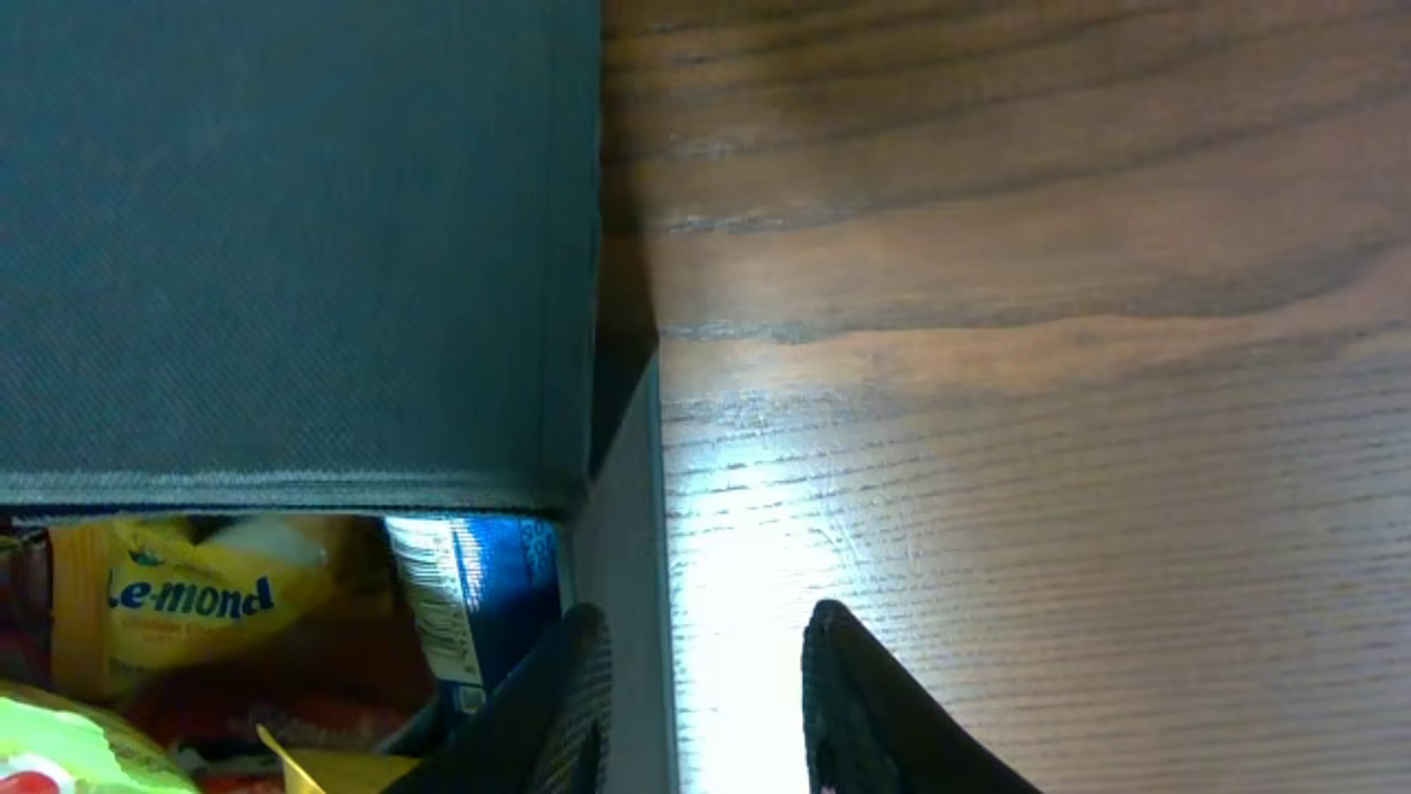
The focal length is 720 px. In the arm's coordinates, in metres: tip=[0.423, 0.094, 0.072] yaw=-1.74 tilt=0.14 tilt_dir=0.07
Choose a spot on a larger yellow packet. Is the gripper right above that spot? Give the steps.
Larger yellow packet: at (168, 603)
Spot straight below the gripper: (712, 440)
Gap right in the picture ≈ -0.109 m
Gap up in the picture ≈ -0.022 m
Picture right, in the arm's axes = (cos(yaw), sin(yaw)) = (cos(-1.74), sin(-1.74)) = (-0.168, -0.986)
Picture up, in the arm's axes = (-sin(yaw), cos(yaw)) = (0.986, -0.168)
Move = gap right * picture right + gap up * picture up = -0.109 * (-0.168, -0.986) + (-0.022) * (0.986, -0.168) = (-0.003, 0.111) m
New position = tip + move = (0.423, 0.094) + (-0.003, 0.111) = (0.420, 0.205) m
Length of the move = sqrt((-0.003)^2 + 0.111^2) = 0.111 m
Lined up (within 0.02 m)? 0.111 >= 0.02, so no
